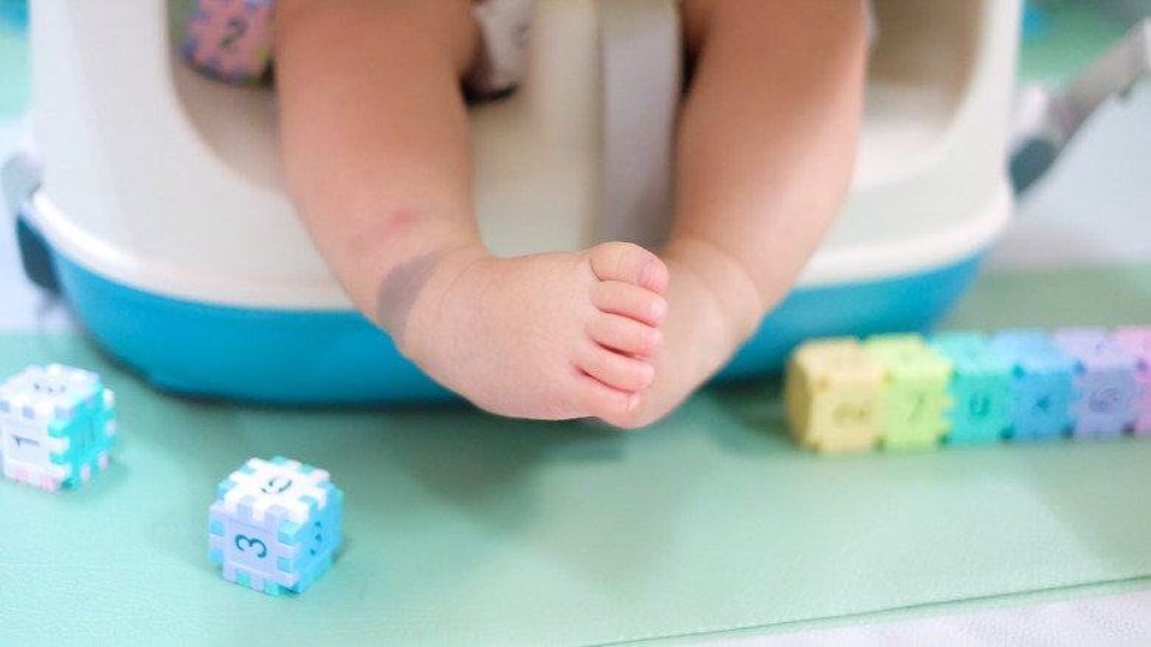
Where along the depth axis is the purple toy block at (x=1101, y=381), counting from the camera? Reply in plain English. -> The camera sees the purple toy block at (x=1101, y=381) at a depth of 0.647 m.
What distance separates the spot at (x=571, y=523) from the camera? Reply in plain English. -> The camera's distance to the spot at (x=571, y=523) comes out to 0.597 m.
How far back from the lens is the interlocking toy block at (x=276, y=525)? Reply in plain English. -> In this image, the depth of the interlocking toy block at (x=276, y=525) is roughly 0.544 m.
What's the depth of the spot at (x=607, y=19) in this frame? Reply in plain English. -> In this image, the depth of the spot at (x=607, y=19) is roughly 0.607 m.
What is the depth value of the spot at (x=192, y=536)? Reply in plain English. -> In this image, the depth of the spot at (x=192, y=536) is roughly 0.578 m.
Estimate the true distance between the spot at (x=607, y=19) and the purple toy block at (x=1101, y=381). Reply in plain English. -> Straight-line distance, the spot at (x=607, y=19) to the purple toy block at (x=1101, y=381): 0.230 m.
